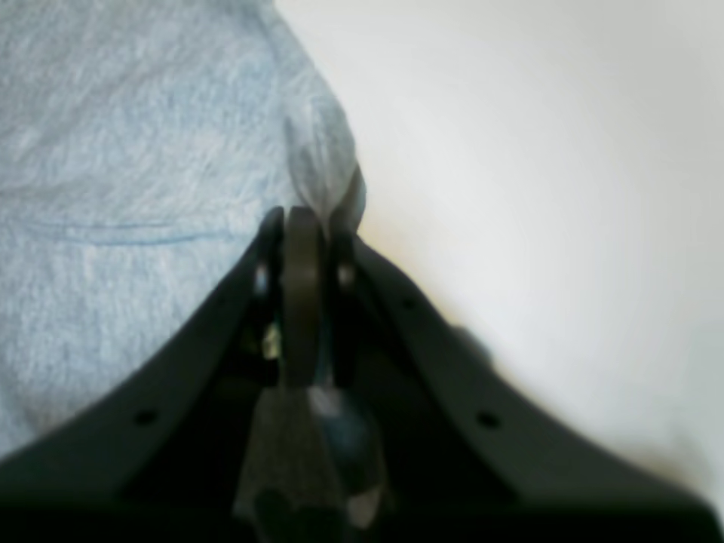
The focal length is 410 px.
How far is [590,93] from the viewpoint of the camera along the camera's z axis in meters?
0.11

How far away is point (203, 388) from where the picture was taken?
0.202 ft

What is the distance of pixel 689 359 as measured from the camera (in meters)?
0.10

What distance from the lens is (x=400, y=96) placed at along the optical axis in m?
0.12

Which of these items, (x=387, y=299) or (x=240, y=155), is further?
(x=240, y=155)

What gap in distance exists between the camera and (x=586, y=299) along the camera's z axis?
10.8 centimetres

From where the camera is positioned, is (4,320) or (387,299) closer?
(387,299)

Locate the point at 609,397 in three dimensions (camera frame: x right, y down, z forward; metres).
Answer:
(0.058, 0.030, 0.105)

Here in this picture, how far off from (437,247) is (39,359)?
0.411 ft

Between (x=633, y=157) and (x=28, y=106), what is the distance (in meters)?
0.19

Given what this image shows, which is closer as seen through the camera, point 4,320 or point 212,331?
point 212,331

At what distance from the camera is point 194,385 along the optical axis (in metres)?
0.06

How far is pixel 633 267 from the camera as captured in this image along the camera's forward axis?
4.24 inches

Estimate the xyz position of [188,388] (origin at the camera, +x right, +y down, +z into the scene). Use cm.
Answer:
(-2.7, 1.8, 6.1)

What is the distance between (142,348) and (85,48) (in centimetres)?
10.4

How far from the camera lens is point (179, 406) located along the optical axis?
5.8cm

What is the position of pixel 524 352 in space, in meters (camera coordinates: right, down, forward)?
(0.040, 0.020, 0.108)

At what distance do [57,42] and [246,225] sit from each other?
101 mm

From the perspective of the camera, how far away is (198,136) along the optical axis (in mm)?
124

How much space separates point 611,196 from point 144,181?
131 mm

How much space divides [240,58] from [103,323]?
92 millimetres
